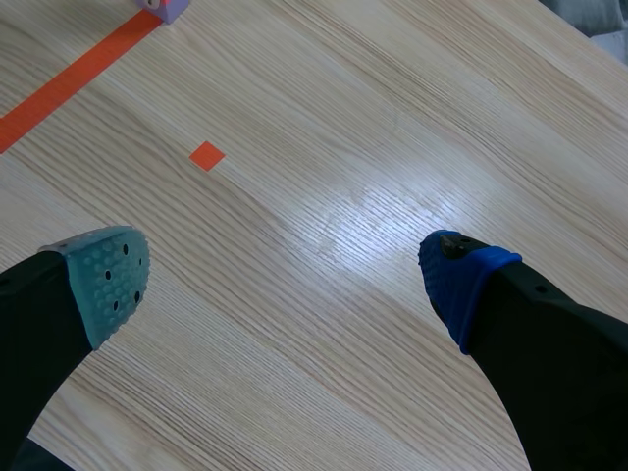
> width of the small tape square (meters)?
Approx. 0.020 m
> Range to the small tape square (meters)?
Approx. 0.302 m
